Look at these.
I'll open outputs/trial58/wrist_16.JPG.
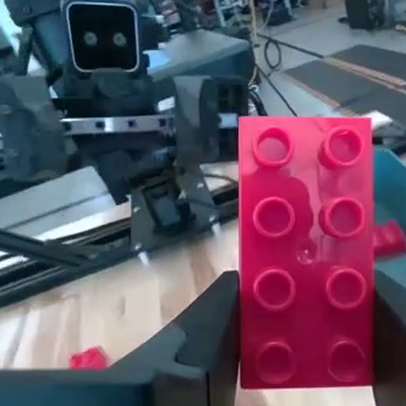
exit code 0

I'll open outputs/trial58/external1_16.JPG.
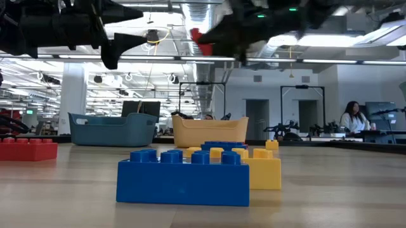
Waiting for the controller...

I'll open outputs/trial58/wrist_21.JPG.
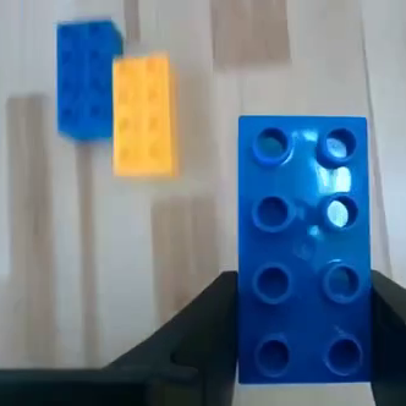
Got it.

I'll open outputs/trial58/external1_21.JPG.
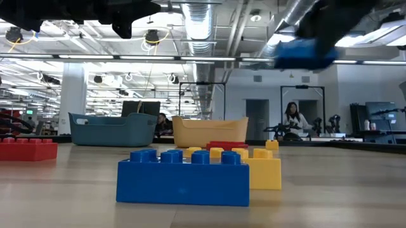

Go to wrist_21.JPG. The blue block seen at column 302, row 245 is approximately 3.0cm in width.
